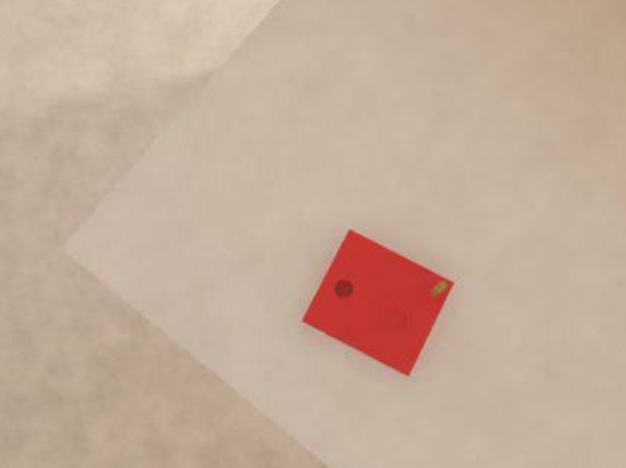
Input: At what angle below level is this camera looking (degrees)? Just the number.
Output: 80
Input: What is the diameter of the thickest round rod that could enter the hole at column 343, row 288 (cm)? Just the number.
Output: 1.9
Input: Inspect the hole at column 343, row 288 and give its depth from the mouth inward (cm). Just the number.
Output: 1.2
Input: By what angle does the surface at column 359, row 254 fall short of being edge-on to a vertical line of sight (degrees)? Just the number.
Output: 90
